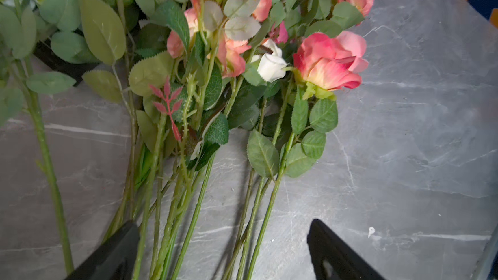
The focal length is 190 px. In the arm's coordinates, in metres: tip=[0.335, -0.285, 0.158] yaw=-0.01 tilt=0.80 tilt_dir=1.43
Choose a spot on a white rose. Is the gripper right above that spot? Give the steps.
White rose: pixel (271, 66)
Going straight down, the gripper lands at: (208, 207)
Gap right in the image ≈ 0.063 m
Gap up in the image ≈ 0.140 m
Image right, in the arm's axes = (cos(yaw), sin(yaw)) = (cos(-0.01), sin(-0.01)) = (1.000, -0.010)
Image up, in the arm's axes = (-sin(yaw), cos(yaw)) = (0.010, 1.000)
Move = gap right × image right + gap up × image up = 0.063 × (1.000, -0.010) + 0.140 × (0.010, 1.000) = (0.064, 0.139) m
New position = tip + move = (0.335, -0.285) + (0.064, 0.139) = (0.399, -0.146) m
Distance to move = √(0.064² + 0.139²) = 0.153 m
Lined up (within 0.02 m)? 0.153 ≥ 0.02, so no
